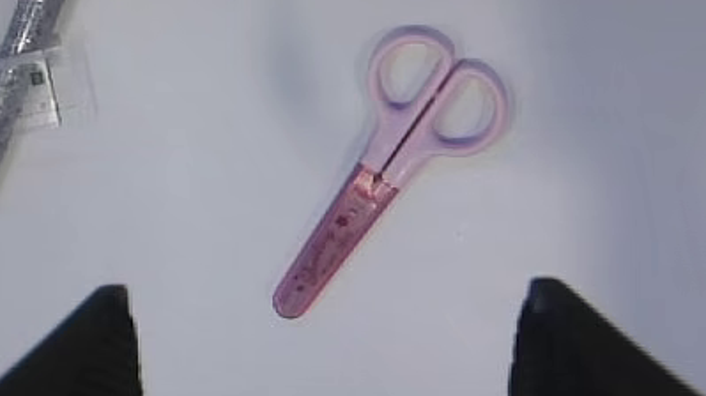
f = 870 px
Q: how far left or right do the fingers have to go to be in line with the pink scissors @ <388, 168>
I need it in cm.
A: Best guess: 2.8 cm right.
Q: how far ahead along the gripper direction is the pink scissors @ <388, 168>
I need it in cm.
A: 18.5 cm.
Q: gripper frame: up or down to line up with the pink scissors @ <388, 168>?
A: You'd move down.
